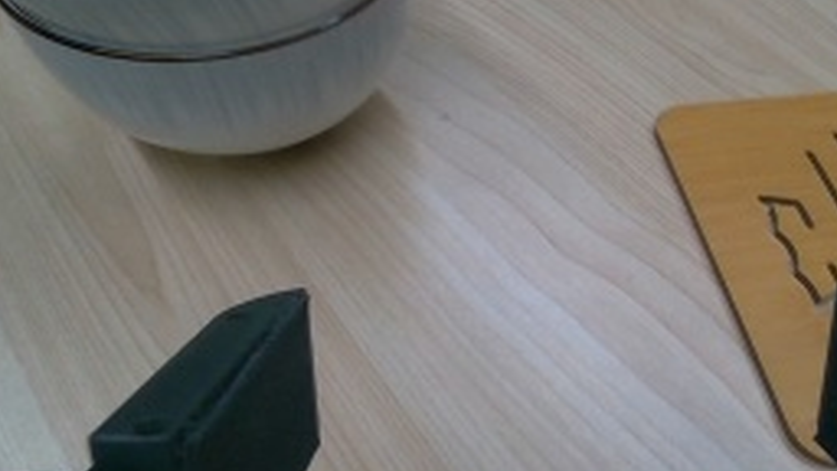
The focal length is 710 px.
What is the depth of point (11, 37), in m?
0.26
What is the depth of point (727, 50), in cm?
28.9
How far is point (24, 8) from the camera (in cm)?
17.0
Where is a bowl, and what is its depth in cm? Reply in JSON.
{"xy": [250, 99], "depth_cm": 18.5}
